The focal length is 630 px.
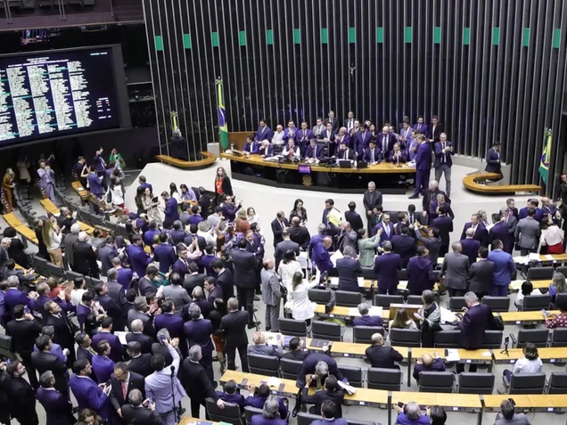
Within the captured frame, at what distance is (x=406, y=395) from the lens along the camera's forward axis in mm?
7182

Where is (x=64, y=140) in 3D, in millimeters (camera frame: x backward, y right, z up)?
(-18523, -6378, 2105)

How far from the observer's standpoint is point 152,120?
738 inches

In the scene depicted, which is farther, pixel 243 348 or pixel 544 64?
pixel 544 64

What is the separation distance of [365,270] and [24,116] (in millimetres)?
9682

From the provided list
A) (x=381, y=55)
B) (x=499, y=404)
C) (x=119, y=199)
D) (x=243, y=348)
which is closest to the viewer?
(x=499, y=404)

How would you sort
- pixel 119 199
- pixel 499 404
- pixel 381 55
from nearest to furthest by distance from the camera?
1. pixel 499 404
2. pixel 119 199
3. pixel 381 55

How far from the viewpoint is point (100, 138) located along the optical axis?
63.2 ft

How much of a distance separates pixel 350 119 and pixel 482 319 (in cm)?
917

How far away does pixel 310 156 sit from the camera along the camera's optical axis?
15.3m

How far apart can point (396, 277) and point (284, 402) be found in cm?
289

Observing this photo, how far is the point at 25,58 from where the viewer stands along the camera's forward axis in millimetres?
15026

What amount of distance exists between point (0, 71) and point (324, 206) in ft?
26.5

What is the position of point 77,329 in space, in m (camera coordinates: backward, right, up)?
(-8.87, -2.88, -1.63)

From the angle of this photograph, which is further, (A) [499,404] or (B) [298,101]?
(B) [298,101]

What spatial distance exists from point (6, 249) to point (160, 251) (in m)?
2.83

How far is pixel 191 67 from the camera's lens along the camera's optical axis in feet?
60.9

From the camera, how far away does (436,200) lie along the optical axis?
11.8 meters

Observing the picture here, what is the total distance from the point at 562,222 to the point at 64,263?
9.20 m

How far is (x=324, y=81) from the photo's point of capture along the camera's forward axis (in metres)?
18.4

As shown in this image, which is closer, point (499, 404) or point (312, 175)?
point (499, 404)

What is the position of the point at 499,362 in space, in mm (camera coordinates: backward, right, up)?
(-8044, 2766, -1916)

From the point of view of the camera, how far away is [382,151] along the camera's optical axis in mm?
14786
